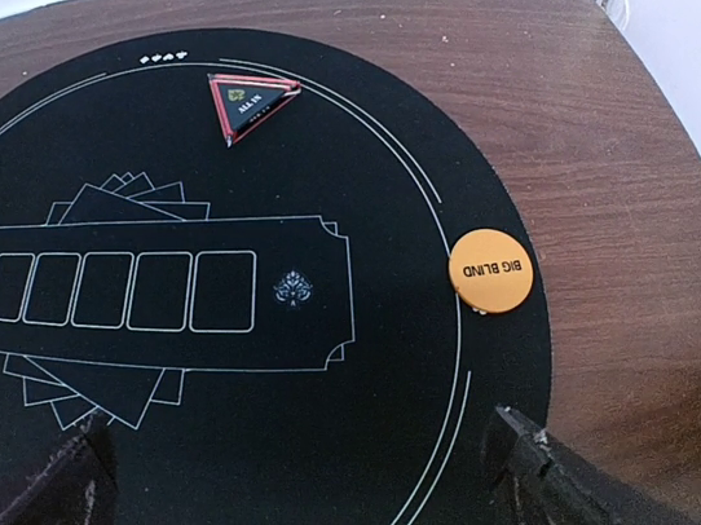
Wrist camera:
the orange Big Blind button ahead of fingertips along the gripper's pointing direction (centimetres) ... 12.6
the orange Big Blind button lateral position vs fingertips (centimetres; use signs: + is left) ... -10.1
